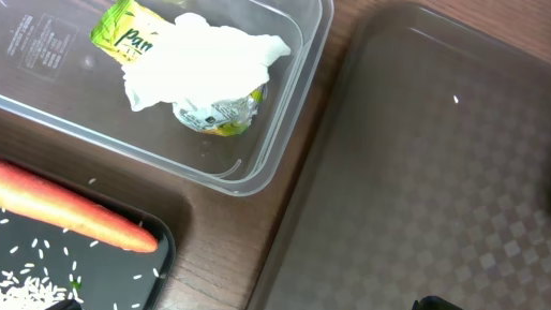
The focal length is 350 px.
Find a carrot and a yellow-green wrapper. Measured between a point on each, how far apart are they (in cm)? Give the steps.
Carrot: pixel (55, 204), depth ~ 23.4 cm
Yellow-green wrapper: pixel (124, 21), depth ~ 25.3 cm
Offset across the image ~ 13.9 cm
Depth offset = 25.3 - 23.4 = 1.9 cm
Distance = sqrt(offset across the image**2 + depth offset**2) = sqrt(13.9**2 + 1.9**2) = 14.0 cm
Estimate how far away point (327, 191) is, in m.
0.280
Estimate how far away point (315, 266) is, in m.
0.273
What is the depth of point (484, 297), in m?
0.284
